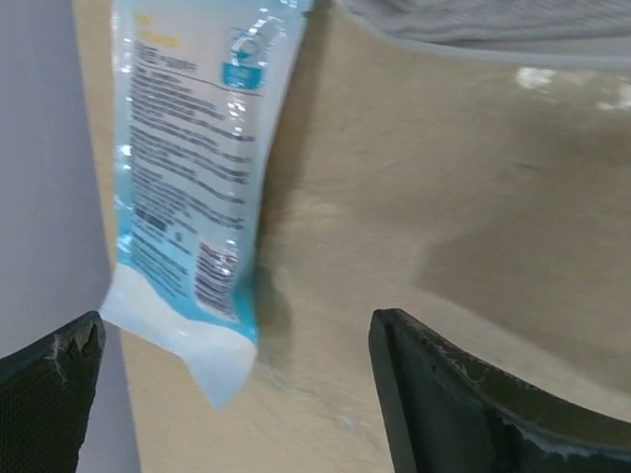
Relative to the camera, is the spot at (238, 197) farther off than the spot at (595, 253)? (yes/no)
Yes.
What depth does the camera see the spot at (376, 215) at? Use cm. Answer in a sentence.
From the viewpoint of this photo, the spot at (376, 215) is 16.7 cm away.
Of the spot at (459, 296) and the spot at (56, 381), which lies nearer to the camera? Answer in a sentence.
Of the two, the spot at (459, 296) and the spot at (56, 381), the one nearest the camera is the spot at (56, 381).
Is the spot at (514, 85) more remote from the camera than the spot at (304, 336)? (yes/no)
No.
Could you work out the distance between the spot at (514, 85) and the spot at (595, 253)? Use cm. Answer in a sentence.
The distance of the spot at (514, 85) from the spot at (595, 253) is about 4.5 cm.
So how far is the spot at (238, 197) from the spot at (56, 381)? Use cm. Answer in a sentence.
The straight-line distance between the spot at (238, 197) and the spot at (56, 381) is 8.3 cm.
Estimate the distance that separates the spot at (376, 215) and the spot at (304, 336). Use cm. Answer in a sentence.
The real-world distance between the spot at (376, 215) and the spot at (304, 336) is approximately 6.1 cm.
